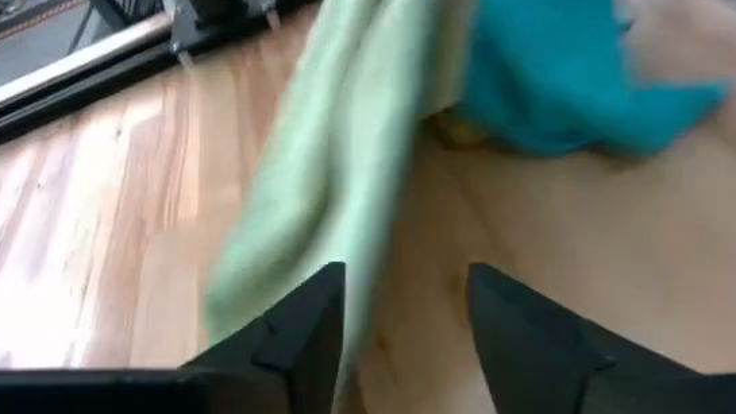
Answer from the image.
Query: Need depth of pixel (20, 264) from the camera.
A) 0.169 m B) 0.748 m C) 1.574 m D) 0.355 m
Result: D
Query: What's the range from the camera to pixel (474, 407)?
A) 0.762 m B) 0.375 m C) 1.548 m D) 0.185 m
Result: D
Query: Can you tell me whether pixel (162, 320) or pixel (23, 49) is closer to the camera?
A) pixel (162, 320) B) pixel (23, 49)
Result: A
